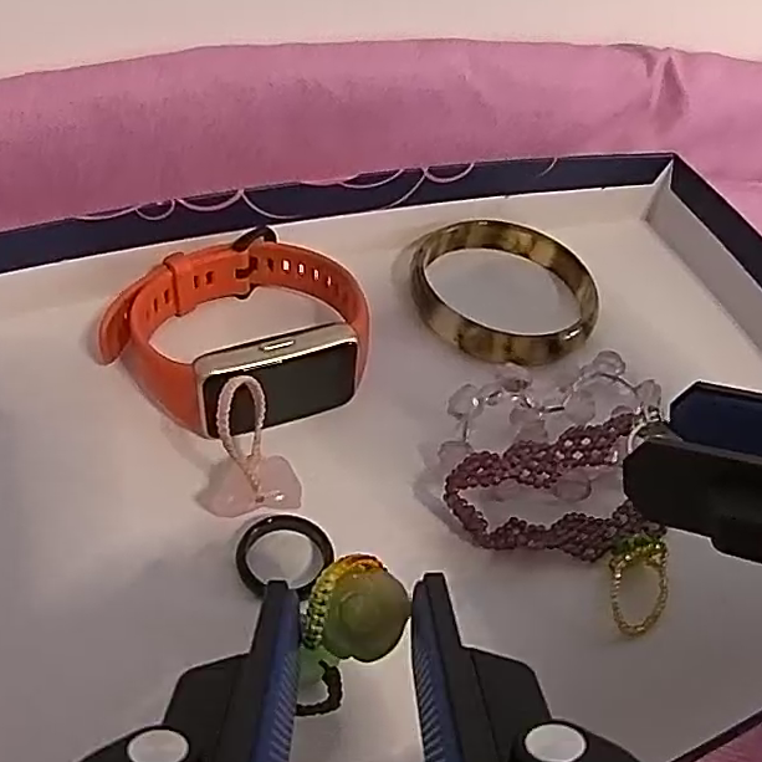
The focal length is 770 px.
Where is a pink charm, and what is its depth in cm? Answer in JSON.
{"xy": [250, 482], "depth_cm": 18.0}
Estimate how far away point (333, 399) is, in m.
0.201
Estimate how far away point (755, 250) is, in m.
0.238
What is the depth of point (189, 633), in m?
0.160
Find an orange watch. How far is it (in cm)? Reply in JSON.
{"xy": [305, 371], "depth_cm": 19.0}
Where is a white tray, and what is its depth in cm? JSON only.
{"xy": [21, 567], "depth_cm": 16.5}
